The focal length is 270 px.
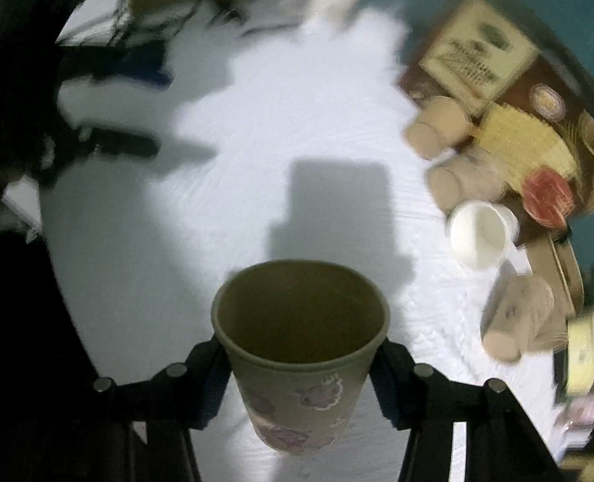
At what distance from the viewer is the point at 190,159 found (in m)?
0.21

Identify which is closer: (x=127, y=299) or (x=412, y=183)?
(x=127, y=299)

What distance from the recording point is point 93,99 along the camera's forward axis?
0.21 m

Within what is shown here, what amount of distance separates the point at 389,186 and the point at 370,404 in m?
0.21

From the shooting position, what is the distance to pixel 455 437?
0.571ft

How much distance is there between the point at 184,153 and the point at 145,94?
114mm

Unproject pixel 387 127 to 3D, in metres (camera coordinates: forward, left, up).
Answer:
(0.300, -0.114, 0.144)

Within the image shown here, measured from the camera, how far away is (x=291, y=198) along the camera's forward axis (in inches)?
8.84

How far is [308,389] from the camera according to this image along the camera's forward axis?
0.08 meters

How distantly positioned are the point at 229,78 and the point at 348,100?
0.15 meters

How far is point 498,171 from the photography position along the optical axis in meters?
0.24

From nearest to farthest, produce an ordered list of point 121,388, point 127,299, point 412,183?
point 121,388 → point 127,299 → point 412,183

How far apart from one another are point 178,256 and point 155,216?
0.132ft

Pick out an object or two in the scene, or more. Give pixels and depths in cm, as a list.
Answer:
- cup (301, 349): 14.0 cm

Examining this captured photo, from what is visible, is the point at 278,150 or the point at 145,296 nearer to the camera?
the point at 145,296

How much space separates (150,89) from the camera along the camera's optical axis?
23.4cm

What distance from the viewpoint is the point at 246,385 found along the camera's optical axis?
0.286 feet

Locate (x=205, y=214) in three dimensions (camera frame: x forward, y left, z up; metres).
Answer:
(0.200, 0.072, 0.021)
